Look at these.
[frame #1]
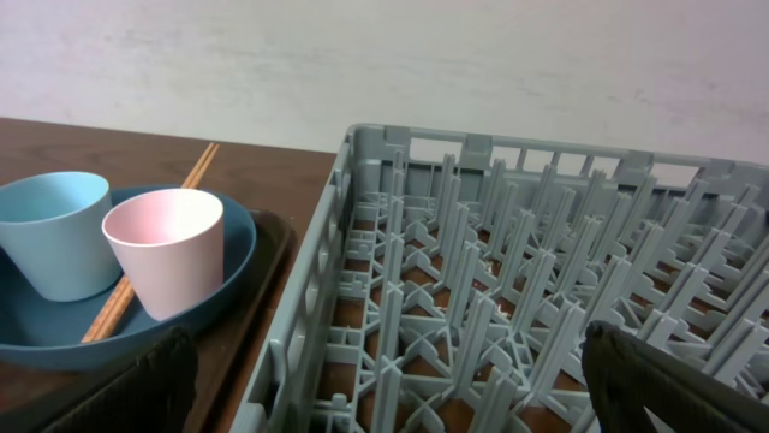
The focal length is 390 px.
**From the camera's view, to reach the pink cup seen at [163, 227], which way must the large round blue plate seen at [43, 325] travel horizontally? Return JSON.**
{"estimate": "right"}

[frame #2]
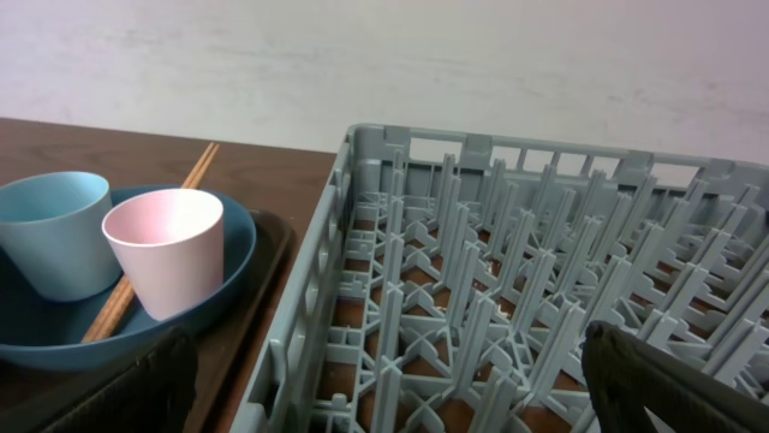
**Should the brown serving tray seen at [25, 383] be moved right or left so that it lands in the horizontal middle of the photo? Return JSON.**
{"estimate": "right"}

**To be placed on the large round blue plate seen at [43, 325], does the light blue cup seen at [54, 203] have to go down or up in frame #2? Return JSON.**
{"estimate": "down"}

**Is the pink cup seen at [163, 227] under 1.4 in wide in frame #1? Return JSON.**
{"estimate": false}

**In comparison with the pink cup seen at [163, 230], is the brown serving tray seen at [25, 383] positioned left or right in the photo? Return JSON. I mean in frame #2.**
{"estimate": "left"}

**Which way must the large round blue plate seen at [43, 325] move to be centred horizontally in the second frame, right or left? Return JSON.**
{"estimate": "right"}

